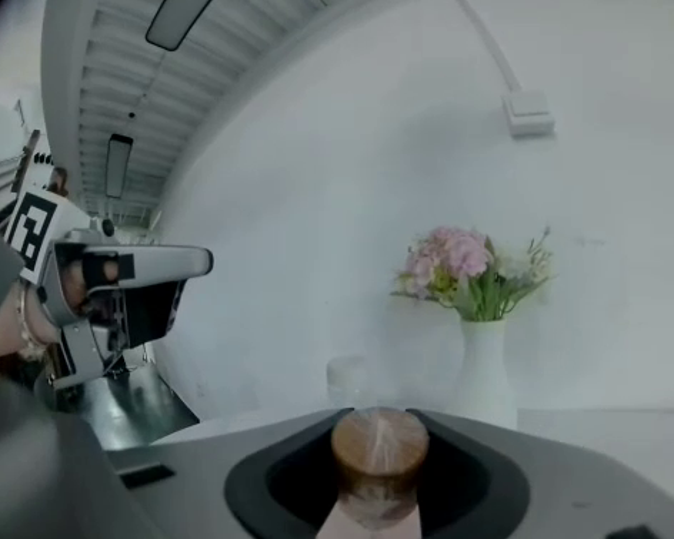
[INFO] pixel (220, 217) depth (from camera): 106 centimetres
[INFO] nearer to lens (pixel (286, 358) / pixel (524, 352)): pixel (524, 352)
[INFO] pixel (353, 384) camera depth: 27 centimetres
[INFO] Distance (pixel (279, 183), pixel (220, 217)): 48 centimetres
